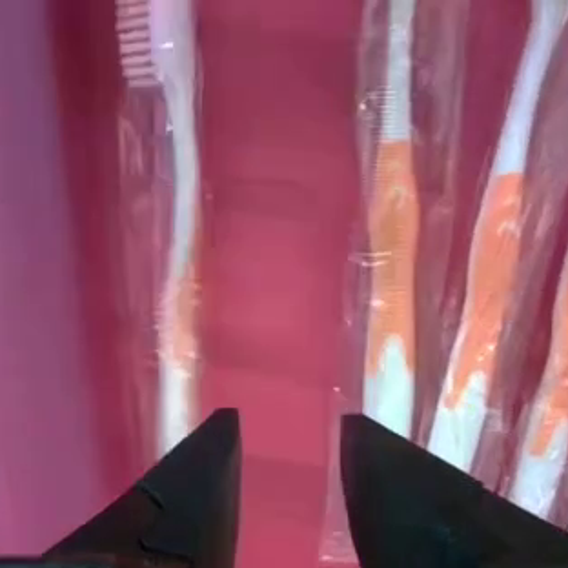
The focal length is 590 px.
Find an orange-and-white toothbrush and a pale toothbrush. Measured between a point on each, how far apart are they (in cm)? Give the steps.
Orange-and-white toothbrush: at (492, 275), depth ≈ 14.5 cm
Pale toothbrush: at (395, 208), depth ≈ 14.2 cm
Difference in the image plane ≈ 2.9 cm
Depth difference = 14.5 - 14.2 = 0.3 cm
Straight-line distance = √(difference in the image plane² + depth difference²) = √(2.9² + 0.3²) = 2.9 cm
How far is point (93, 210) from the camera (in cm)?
16.5
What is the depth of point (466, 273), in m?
0.14
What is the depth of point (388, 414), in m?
0.16
